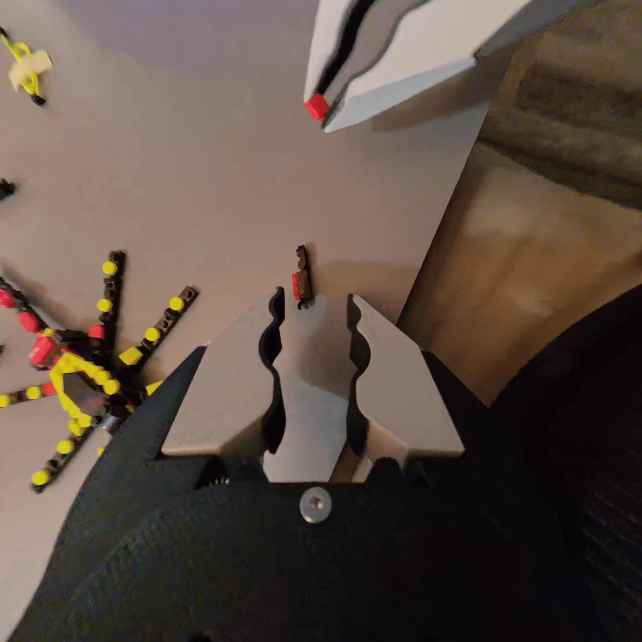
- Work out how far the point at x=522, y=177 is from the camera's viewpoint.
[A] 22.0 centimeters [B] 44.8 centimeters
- A
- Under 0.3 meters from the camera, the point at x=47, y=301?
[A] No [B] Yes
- B
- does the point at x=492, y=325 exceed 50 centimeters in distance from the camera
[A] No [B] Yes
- A
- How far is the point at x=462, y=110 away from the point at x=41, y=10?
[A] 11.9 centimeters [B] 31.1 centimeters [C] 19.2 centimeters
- B
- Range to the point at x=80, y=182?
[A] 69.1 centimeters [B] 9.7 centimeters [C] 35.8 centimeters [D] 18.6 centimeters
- D
